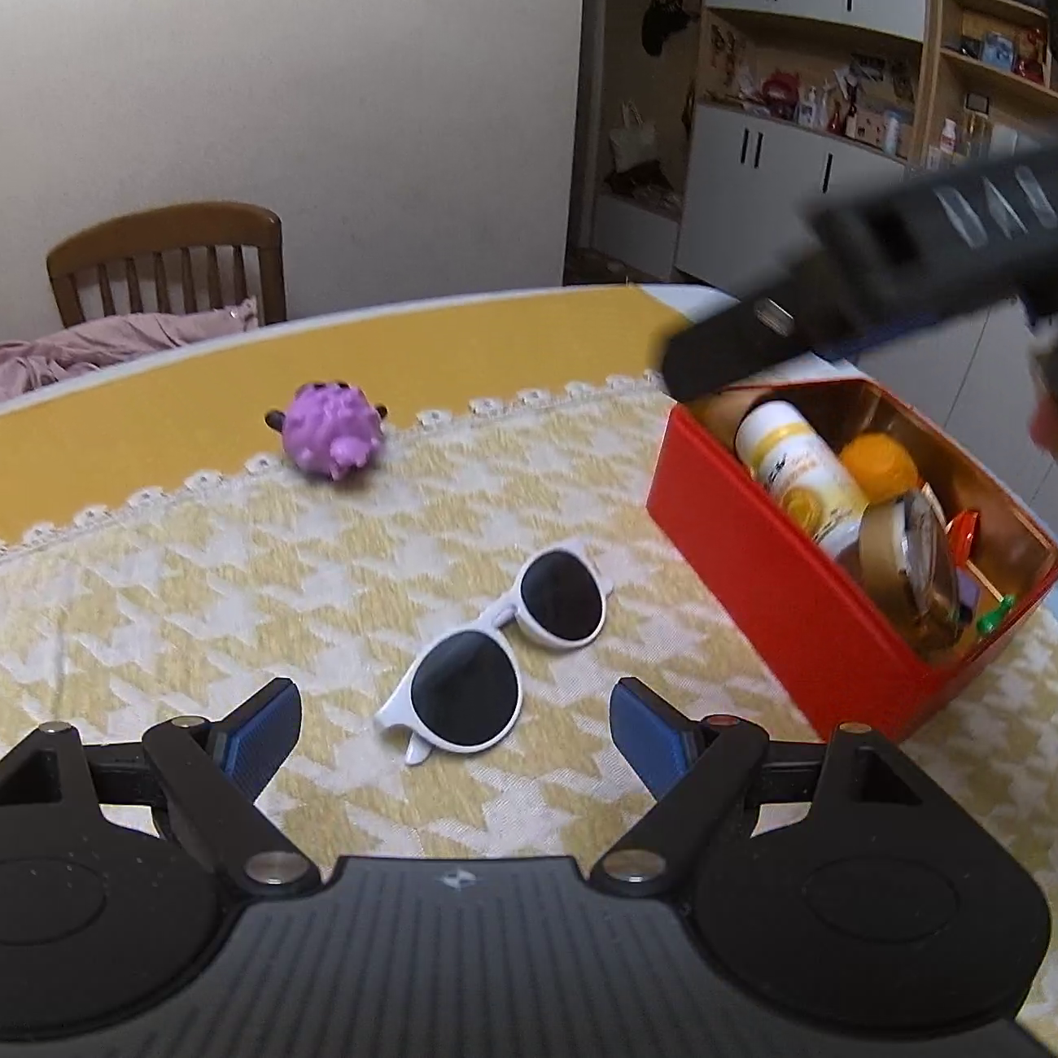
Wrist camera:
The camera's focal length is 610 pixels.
[request] Would lifting the purple toy straight up in the picture leave it on the right side of the image?
[reply] no
[request] Is there more horizontal room between the purple toy and the right edge of the photo than between it and the left edge?
[reply] yes
